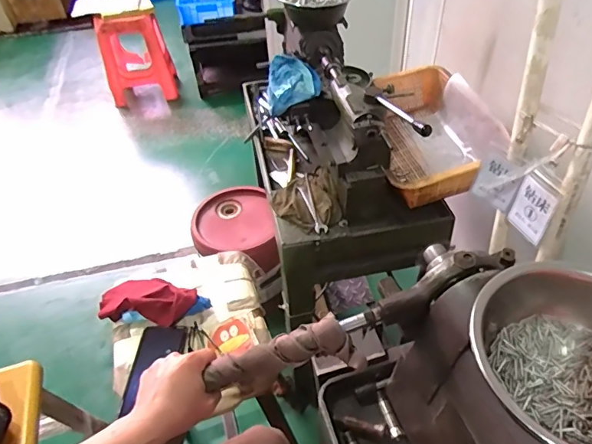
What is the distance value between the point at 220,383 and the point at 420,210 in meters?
0.62

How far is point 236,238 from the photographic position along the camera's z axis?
1.42m

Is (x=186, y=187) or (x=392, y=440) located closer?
(x=392, y=440)

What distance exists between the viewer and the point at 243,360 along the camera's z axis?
1.591ft

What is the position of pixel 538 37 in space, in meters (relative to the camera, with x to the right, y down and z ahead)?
(0.281, -0.214, 0.501)

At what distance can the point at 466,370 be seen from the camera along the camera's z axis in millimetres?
459

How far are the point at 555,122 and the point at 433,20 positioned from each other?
3.292 feet

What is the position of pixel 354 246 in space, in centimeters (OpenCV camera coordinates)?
(12.1, 4.9, 90.7)

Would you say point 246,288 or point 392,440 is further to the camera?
point 246,288

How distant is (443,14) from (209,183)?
142.1 centimetres

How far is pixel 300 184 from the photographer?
0.99 meters

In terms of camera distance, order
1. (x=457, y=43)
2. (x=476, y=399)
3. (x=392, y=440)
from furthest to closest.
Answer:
(x=457, y=43)
(x=392, y=440)
(x=476, y=399)

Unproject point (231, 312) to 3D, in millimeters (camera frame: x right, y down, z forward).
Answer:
(-116, 165, 816)

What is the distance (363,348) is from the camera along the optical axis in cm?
70.7

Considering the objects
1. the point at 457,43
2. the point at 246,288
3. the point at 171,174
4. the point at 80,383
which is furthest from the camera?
the point at 171,174

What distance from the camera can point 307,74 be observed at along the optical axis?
107.0 centimetres

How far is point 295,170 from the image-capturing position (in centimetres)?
111.9

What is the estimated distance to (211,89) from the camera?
283.3 cm

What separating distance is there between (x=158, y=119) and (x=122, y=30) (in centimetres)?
51.9

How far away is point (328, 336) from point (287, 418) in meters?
0.98

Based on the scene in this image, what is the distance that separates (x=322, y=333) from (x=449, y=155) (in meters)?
0.70

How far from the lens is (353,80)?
0.89 m

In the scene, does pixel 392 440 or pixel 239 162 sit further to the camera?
pixel 239 162
